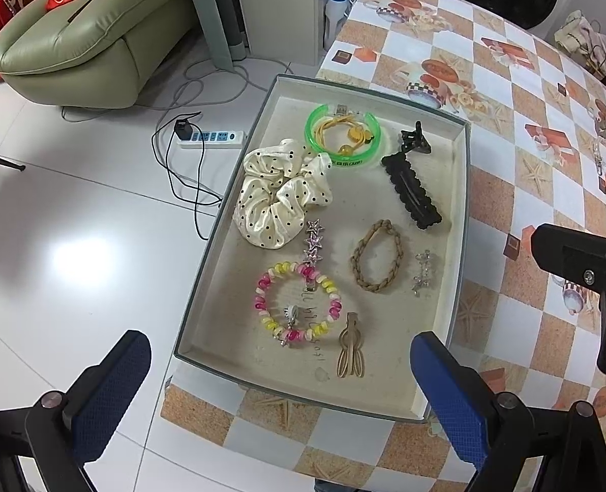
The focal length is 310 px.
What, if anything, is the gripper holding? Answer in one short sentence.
The gripper is not holding anything.
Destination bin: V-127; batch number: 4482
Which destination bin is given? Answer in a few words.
V-127
Depth-wise, the green sofa at column 99, row 28 or pixel column 490, row 239: which comes first?
Pixel column 490, row 239.
Depth of the polka-dot scrunchie at column 277, row 196 from the viewer?
267 mm.
Roughly how far is the black snap clip at column 412, row 191 from the tan clip at column 351, row 348 in the actual scene?
159 mm.
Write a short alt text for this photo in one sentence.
A shallow tray of hair accessories and bracelets sits on a checkered tablecloth below an open gripper.
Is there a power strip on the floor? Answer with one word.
Yes
Quick one: how much further out is the power strip at column 211, row 139 than the tan clip at column 351, row 348?
696 mm.
